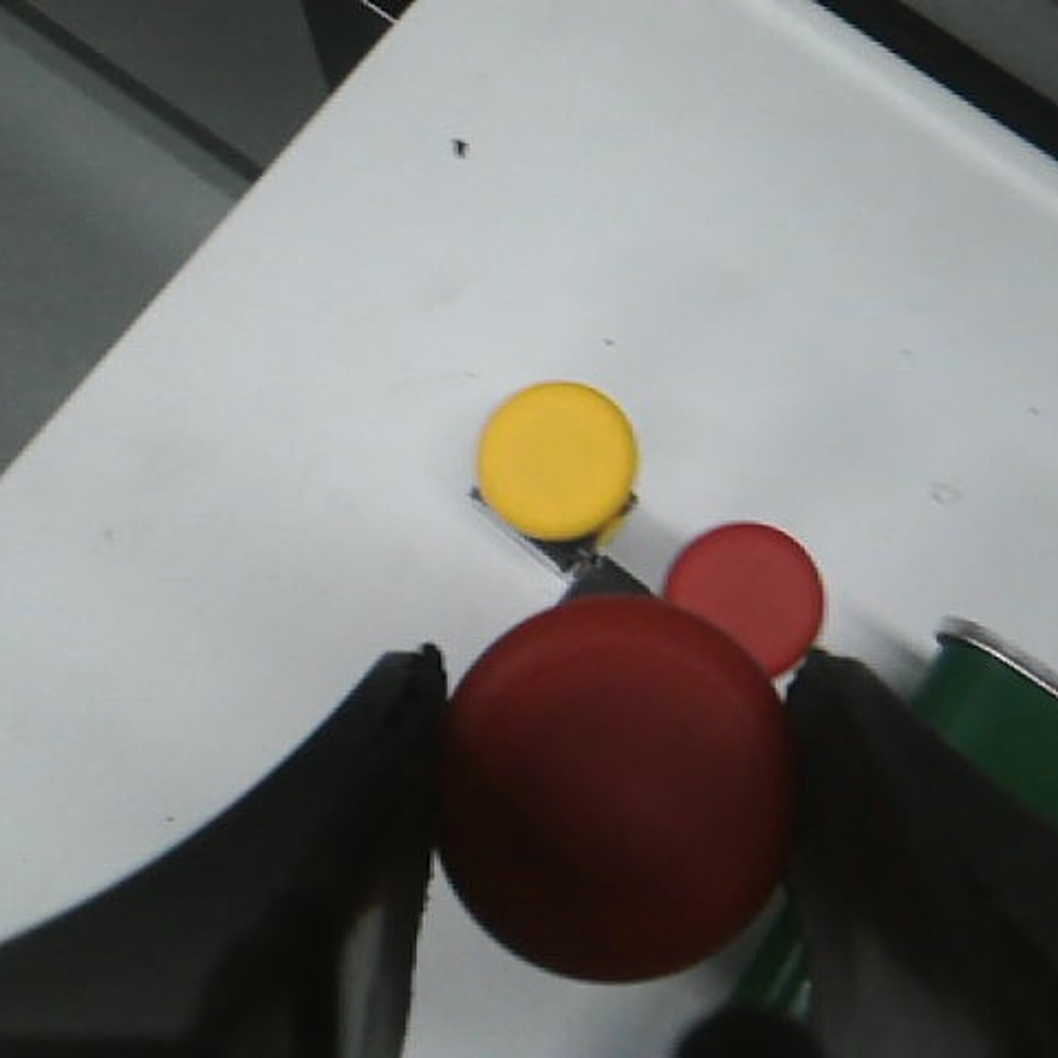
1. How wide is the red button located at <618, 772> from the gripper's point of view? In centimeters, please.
About 3.5 centimeters across.
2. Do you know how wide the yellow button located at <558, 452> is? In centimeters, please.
Probably around 3.6 centimeters.
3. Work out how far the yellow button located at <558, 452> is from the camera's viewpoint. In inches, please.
9.8 inches, roughly.
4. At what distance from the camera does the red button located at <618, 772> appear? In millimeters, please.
Its depth is about 106 millimeters.
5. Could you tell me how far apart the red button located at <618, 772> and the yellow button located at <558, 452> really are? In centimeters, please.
Straight line: 14.8 centimeters.
